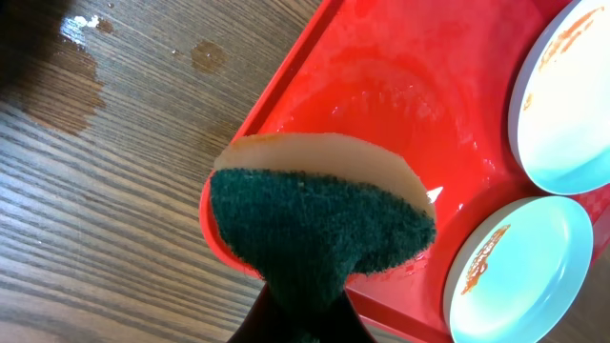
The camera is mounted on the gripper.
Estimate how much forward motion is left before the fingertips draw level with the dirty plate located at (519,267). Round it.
18 cm

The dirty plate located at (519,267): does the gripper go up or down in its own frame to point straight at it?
down

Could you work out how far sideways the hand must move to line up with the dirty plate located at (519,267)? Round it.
23 cm right

